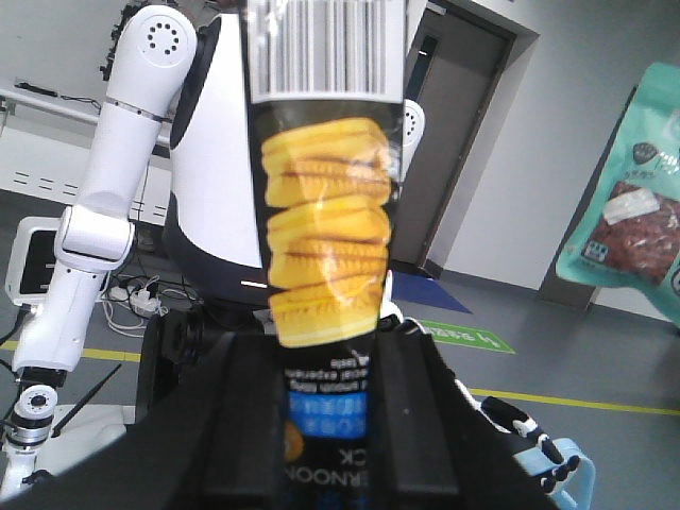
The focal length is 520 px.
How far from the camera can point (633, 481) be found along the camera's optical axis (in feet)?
7.21

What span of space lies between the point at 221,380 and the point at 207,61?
70.7 cm

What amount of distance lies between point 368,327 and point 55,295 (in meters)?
0.77

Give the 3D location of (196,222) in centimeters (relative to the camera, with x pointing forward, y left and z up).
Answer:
(75.6, 18.9, 1.3)

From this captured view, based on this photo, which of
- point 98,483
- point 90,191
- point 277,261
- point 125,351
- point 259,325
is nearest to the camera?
point 98,483

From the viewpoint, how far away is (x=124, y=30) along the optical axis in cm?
69.6

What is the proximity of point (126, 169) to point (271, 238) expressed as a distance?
71.3cm

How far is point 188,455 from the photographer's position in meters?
0.07

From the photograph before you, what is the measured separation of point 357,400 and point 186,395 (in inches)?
1.16

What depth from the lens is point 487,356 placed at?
10.270ft

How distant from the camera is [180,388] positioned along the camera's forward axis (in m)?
0.09

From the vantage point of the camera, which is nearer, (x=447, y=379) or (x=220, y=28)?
(x=447, y=379)

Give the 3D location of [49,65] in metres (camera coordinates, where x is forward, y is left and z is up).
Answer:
(2.948, 1.544, 0.923)

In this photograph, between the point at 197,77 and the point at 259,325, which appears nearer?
the point at 197,77

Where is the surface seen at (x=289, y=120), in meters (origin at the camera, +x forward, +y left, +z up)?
(0.087, 0.006, 0.018)

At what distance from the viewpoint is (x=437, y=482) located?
7.2 cm

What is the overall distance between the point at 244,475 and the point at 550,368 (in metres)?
3.59

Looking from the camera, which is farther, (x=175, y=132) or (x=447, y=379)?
(x=175, y=132)

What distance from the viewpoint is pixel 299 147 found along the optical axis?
87 millimetres

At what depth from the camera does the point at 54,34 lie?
114.15 inches

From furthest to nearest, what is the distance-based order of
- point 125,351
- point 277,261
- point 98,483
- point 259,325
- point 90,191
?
point 125,351, point 259,325, point 90,191, point 277,261, point 98,483

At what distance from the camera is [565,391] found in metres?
2.99

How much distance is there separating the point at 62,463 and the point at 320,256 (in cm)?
109.2
